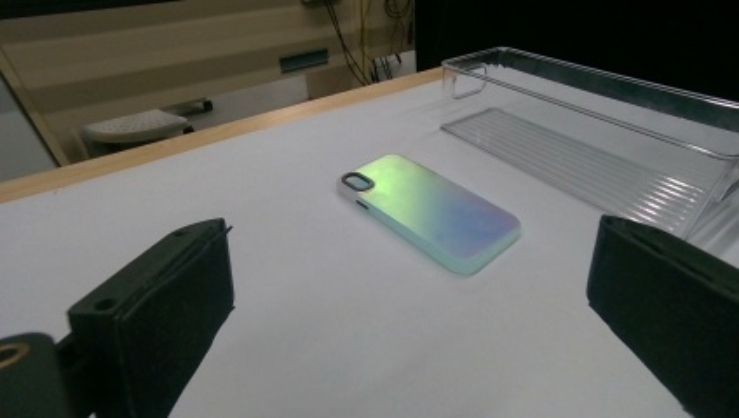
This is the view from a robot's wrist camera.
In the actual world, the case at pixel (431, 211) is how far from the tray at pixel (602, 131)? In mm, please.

roughly 246 millimeters

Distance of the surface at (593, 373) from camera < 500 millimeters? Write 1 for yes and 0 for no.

1

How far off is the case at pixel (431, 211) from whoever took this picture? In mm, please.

roughly 296 millimeters

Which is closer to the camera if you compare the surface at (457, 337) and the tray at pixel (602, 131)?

the surface at (457, 337)

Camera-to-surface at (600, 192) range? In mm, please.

roughly 321 millimeters

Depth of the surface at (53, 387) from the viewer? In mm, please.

roughly 47 millimeters

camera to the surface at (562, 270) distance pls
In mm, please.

roughly 252 millimeters

